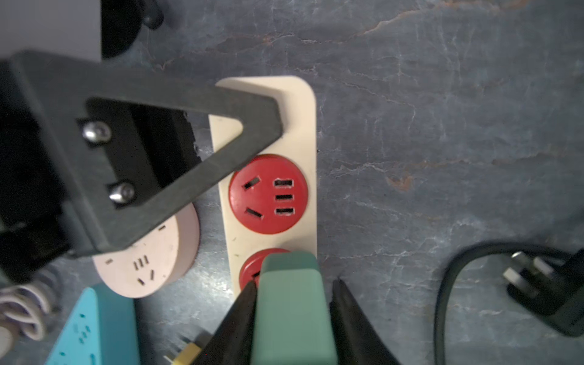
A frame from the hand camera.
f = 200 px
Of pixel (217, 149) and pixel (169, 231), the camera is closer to pixel (217, 149).
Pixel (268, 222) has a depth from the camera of 94 mm.
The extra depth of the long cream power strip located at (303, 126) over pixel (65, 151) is 30 mm.
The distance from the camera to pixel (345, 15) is 193 mm.
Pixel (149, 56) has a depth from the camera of 238 mm.
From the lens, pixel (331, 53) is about 193 mm away.
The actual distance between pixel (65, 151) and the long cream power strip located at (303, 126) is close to 80 mm.
